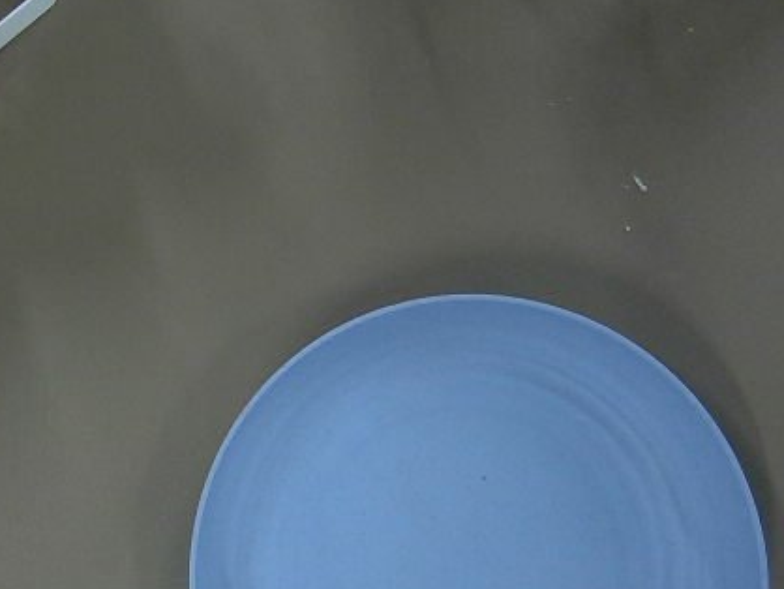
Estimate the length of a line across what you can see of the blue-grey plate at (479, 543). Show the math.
Actual size: about 22.8 cm
Opposite edges: (192, 540), (764, 540)
Size in the image = 764 - 192 = 572 px
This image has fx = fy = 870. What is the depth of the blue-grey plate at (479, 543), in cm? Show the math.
Distance = focal length * actual size / size in the image = 870 * 22.8 / 572 = 34.7 cm
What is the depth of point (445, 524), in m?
0.37
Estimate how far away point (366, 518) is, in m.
0.37
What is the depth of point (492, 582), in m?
0.36
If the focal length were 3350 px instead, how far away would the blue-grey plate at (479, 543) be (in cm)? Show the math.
Distance = focal length * actual size / size in the image = 3350 * 22.8 / 572 = 133.5 cm
